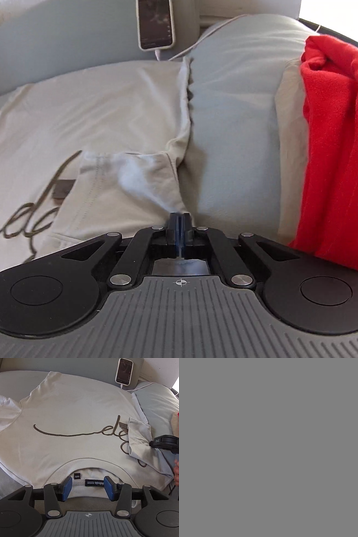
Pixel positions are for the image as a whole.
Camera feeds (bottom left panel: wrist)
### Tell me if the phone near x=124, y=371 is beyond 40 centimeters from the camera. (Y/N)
Y

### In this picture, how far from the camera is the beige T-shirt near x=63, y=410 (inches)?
approximately 11.6 inches

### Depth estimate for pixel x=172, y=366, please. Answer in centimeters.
approximately 52.3 centimeters

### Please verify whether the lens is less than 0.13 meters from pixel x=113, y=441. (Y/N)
N

